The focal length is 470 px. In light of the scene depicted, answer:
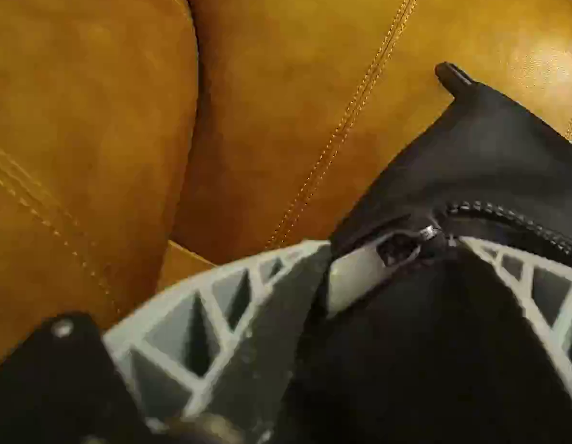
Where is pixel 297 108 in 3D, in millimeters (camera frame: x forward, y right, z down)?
(431, 7, -102)

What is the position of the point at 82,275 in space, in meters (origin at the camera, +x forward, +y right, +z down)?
(0.192, -0.077, 0.021)

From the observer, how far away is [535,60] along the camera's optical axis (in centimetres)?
48.4

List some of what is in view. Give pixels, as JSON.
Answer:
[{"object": "slider", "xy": [397, 246]}]

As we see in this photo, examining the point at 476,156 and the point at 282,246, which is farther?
the point at 282,246

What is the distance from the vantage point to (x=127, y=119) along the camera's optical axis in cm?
26.1

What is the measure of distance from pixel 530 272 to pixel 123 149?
0.210 metres

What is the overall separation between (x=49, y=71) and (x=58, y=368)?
0.610 feet

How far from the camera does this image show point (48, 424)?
6.7 cm

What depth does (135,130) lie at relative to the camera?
0.874ft

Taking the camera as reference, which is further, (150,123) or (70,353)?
(150,123)

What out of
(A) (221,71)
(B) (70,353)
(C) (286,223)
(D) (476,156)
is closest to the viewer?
(B) (70,353)

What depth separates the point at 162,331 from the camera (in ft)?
0.293

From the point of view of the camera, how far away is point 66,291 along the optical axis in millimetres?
182

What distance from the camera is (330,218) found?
471mm

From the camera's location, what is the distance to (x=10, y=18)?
0.716ft

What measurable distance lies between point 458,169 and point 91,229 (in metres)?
0.150

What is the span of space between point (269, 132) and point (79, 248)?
10.46 inches
